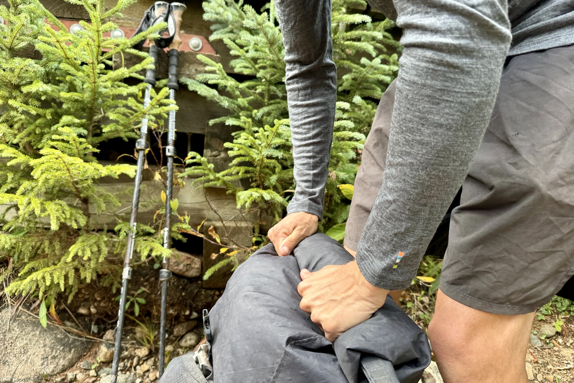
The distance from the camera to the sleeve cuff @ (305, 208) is 88.5 centimetres.
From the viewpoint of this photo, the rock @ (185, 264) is 147.7 centimetres away.
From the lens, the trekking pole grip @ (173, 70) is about 133.1 centimetres away.
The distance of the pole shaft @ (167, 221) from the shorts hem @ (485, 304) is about 96.2 centimetres.
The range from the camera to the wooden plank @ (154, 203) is 141.7 centimetres.
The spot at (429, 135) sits 52.8 centimetres from the camera.
